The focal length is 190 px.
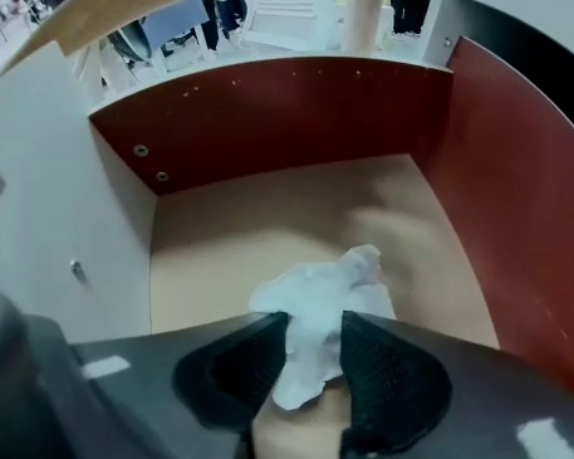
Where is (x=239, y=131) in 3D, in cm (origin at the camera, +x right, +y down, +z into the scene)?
(-3.5, -6.7, 12.2)

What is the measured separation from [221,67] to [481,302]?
0.240 metres

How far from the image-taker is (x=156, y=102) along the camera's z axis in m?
0.093

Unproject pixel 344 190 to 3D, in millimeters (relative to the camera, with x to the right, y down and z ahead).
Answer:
(47, -32, 149)

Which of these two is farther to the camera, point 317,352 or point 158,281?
point 158,281

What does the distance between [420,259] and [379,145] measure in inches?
4.12

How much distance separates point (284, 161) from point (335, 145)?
0.148 ft

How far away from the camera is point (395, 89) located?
0.329 ft

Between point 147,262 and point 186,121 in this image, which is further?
point 147,262

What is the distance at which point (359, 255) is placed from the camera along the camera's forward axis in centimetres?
10.2

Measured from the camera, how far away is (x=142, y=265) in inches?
5.25

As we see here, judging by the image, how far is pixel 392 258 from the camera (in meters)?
0.124

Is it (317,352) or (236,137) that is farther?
(236,137)

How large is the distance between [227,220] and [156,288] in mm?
78

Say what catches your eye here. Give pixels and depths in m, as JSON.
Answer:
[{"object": "open drawer", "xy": [225, 235], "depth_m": 0.144}]

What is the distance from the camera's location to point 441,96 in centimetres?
9.9

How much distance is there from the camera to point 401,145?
14.8 centimetres

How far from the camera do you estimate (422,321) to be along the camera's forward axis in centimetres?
10.6
